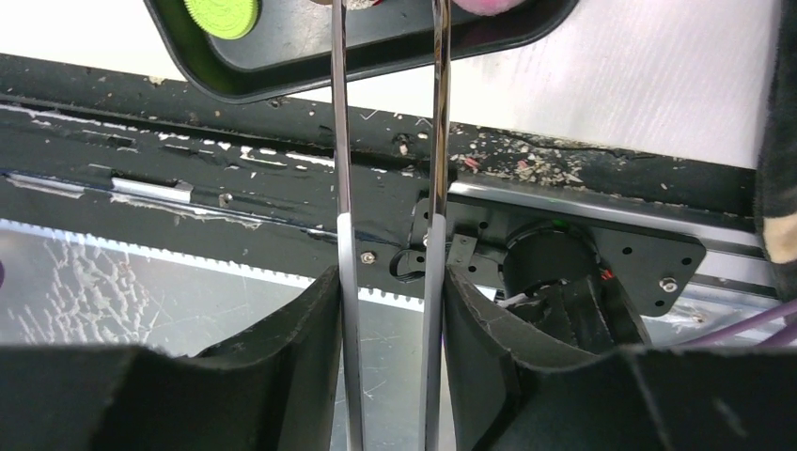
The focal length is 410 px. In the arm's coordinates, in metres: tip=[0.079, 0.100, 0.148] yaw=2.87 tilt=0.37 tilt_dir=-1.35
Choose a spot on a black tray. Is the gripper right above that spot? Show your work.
Black tray: at (261, 66)
Spot straight below the gripper: (433, 137)
Gap right in the picture: about -0.113 m
Gap up in the picture: about 0.042 m
Picture right, in the arm's axes = (cos(yaw), sin(yaw)) = (cos(2.87), sin(2.87)) = (-0.963, 0.268)
Picture up, in the arm's axes = (-sin(yaw), cos(yaw)) = (-0.268, -0.963)
Move = gap right * picture right + gap up * picture up = -0.113 * (-0.963, 0.268) + 0.042 * (-0.268, -0.963) = (0.098, -0.071) m
New position = tip + move = (0.079, 0.100) + (0.098, -0.071) = (0.177, 0.029) m
Distance to move = sqrt(0.098^2 + (-0.071)^2) = 0.121 m
Lined up (within 0.02 m)? 0.121 >= 0.02, so no
